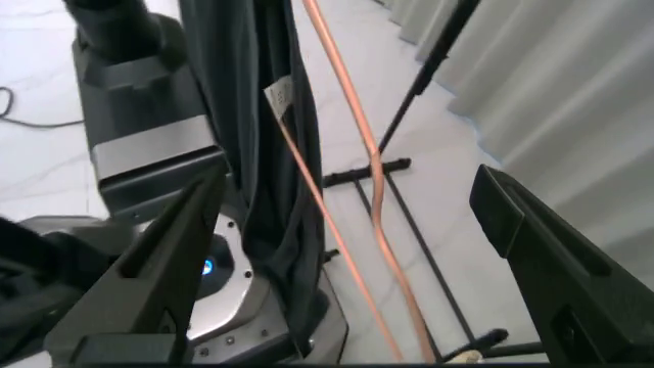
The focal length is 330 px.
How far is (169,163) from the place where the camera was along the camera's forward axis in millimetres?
398

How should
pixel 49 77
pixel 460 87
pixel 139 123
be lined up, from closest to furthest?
pixel 139 123
pixel 49 77
pixel 460 87

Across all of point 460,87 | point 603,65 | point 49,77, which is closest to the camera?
point 603,65

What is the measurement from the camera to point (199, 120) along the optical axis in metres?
0.427

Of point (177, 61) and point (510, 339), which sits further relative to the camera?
point (510, 339)

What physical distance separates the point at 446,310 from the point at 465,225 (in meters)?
0.362

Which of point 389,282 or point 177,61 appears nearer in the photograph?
point 177,61

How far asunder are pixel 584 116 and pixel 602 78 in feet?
0.415

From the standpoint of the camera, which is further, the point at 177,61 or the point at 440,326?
the point at 440,326

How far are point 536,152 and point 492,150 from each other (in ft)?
0.786

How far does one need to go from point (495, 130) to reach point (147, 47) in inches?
55.91

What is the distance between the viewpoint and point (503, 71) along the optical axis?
4.548 feet

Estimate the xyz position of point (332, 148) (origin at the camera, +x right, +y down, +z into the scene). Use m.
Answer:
(0.034, -0.147, 1.381)

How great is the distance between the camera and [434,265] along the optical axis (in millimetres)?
1187

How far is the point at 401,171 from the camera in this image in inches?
54.94

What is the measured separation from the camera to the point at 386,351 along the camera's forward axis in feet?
3.330

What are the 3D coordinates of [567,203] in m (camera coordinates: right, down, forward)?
(0.906, 0.074, 1.224)

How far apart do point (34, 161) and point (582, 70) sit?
1.857 meters

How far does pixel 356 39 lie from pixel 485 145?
0.863m

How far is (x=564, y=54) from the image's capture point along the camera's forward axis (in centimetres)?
113.4

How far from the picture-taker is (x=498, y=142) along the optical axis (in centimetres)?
147.0

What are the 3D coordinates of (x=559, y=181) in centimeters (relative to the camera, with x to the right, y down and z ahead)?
(90.4, -1.0, 126.4)

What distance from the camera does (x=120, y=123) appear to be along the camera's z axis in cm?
41.5
